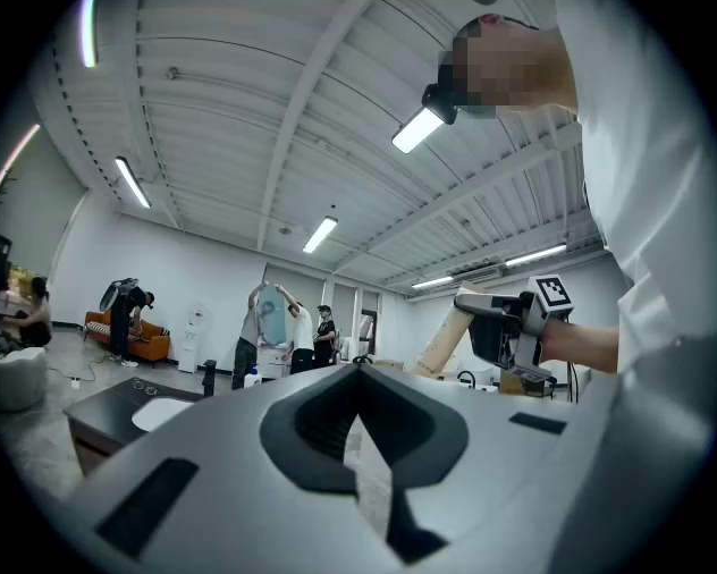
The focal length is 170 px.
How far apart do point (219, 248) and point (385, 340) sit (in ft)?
15.979

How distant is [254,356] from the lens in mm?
2117

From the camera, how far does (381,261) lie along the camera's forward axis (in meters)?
3.729

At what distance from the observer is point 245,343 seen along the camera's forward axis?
2040 millimetres

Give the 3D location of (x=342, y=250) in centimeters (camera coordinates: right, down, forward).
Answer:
(-35.8, -80.4, 365.1)

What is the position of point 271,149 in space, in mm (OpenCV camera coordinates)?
(-946, -1508, 1439)

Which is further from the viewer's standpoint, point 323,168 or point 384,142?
point 323,168

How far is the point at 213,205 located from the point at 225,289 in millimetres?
1711

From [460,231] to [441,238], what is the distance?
1.146 feet

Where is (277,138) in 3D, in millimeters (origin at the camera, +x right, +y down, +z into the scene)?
(-739, -1355, 1175)

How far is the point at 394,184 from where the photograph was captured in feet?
6.232

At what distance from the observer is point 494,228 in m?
2.382

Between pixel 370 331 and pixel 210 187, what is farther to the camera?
pixel 370 331

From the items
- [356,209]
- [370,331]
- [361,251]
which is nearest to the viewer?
[356,209]

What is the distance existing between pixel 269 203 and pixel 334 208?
925 millimetres

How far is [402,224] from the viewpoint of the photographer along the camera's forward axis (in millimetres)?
2514

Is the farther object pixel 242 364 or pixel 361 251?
pixel 361 251

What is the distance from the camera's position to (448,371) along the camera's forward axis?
12.279ft

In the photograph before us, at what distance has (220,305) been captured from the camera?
2962mm

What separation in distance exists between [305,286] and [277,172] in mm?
2945

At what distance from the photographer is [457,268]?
152.33 inches

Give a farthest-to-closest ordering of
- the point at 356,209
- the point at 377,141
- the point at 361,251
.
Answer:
the point at 361,251 > the point at 356,209 > the point at 377,141

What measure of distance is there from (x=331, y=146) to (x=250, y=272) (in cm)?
314.5
